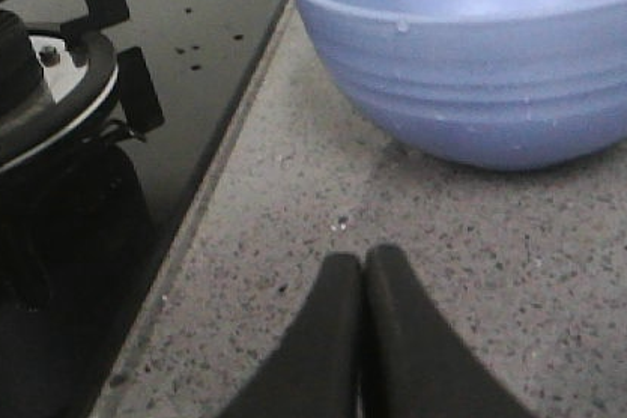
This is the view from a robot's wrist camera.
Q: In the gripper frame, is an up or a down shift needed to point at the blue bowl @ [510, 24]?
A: up
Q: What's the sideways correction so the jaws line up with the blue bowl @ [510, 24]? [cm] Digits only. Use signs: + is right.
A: +3.7
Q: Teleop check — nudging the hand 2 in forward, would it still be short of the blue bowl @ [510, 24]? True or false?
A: True
